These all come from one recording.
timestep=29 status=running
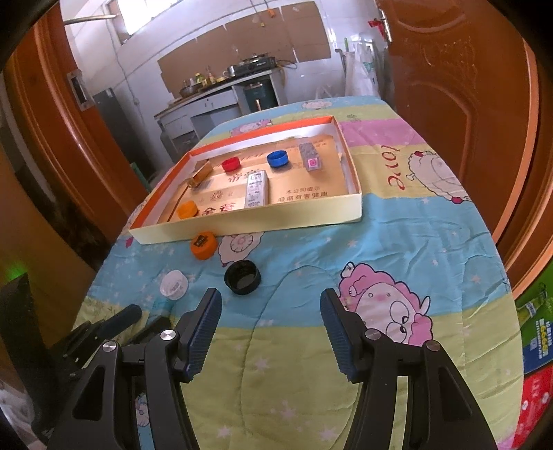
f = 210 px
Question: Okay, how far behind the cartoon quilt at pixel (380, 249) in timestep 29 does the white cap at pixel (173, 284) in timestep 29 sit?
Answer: 3.0 cm

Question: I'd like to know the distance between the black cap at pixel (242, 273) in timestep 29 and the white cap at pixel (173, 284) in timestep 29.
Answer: 7.5 cm

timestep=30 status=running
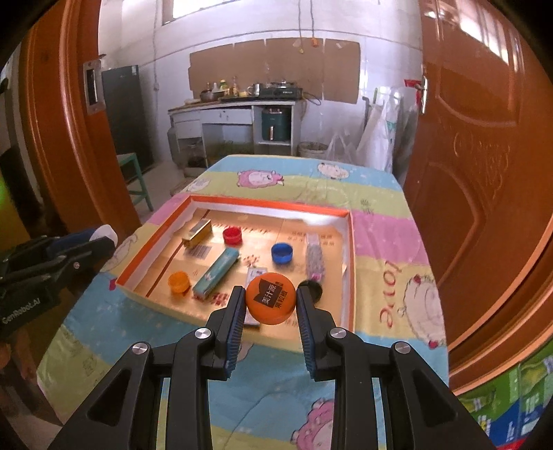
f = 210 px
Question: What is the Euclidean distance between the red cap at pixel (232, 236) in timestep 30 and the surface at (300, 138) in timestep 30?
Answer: 191.1 cm

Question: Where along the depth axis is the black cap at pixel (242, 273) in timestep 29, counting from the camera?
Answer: 18.5 cm

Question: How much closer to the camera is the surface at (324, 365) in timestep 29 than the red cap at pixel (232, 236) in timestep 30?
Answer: 21.5 cm

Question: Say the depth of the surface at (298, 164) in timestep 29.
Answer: 28.2 cm

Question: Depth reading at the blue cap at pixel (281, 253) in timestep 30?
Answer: 30.0 cm

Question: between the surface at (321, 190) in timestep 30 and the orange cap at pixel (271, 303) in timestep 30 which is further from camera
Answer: the surface at (321, 190) in timestep 30

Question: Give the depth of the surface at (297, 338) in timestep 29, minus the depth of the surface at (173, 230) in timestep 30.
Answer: -21.3 cm

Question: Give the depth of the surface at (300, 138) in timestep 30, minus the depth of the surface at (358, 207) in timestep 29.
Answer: 176.6 cm

